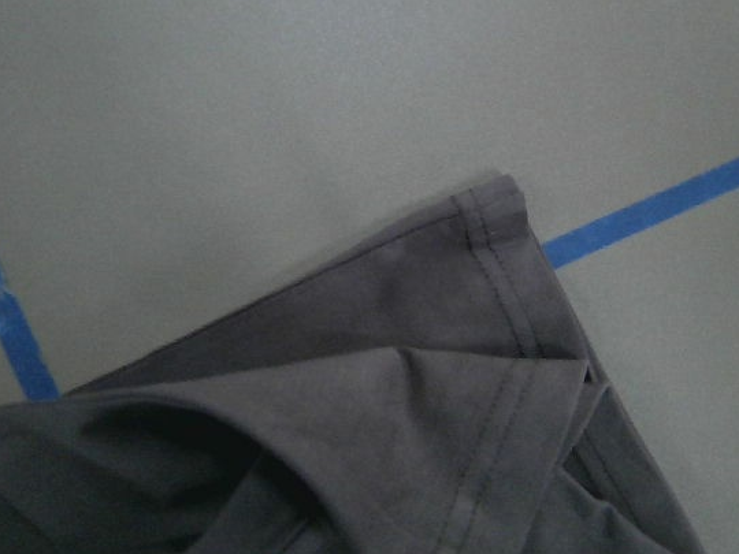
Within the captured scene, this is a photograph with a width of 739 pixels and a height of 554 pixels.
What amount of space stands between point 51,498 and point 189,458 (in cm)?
4.1

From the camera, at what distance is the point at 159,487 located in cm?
18.6

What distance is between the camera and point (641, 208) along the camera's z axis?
22.0 cm

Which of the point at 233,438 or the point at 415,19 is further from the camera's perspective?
the point at 415,19

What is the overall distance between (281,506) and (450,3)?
0.17 meters

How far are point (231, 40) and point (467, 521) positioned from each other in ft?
0.55

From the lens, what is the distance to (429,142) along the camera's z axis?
0.21 metres

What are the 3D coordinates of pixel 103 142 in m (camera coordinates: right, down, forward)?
(-0.086, -0.043, 0.202)

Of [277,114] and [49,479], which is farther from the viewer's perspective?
[277,114]

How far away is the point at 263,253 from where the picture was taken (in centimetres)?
20.6

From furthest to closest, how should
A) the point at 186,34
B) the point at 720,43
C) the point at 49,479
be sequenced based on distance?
the point at 720,43 → the point at 186,34 → the point at 49,479

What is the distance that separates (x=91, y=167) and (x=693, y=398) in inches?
8.54

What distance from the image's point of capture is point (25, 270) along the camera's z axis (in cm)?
19.9

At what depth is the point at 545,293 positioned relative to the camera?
0.692ft

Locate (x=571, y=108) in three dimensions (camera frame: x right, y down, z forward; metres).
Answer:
(0.069, -0.058, 0.217)

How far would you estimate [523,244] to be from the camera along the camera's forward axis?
211mm

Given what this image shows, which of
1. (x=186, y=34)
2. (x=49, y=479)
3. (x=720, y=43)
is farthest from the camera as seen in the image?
(x=720, y=43)

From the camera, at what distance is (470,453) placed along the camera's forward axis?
7.52 inches

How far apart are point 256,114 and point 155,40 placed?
1.59 inches

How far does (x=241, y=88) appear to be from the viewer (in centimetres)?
20.6

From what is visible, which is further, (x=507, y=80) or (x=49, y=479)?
(x=507, y=80)

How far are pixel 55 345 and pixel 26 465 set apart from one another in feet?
0.12

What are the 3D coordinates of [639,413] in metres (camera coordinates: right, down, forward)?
(0.093, 0.047, 0.220)
